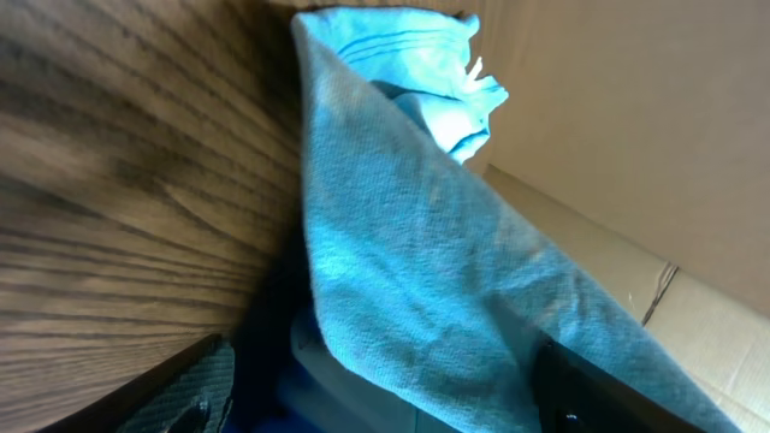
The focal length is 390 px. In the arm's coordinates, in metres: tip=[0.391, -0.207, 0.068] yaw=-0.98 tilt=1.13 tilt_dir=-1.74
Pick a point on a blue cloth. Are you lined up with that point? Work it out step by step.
Blue cloth: pixel (409, 241)
Where the gripper would land if lowered straight down: (383, 355)
Offset right in the image ≈ 0.024 m
Offset up in the image ≈ 0.015 m
Image right, in the arm's axes = (cos(yaw), sin(yaw)) = (cos(-0.98), sin(-0.98)) = (0.557, -0.830)
Image up, in the arm's axes = (-sin(yaw), cos(yaw)) = (0.830, 0.557)
Move = offset right × image right + offset up × image up = 0.024 × (0.557, -0.830) + 0.015 × (0.830, 0.557) = (0.026, -0.012) m
Target = tip + move = (0.391, -0.207) + (0.026, -0.012) = (0.417, -0.219) m
Distance to move = √(0.026² + (-0.012)²) = 0.029 m
Lined up (within 0.02 m)? 0.029 ≥ 0.02, so no
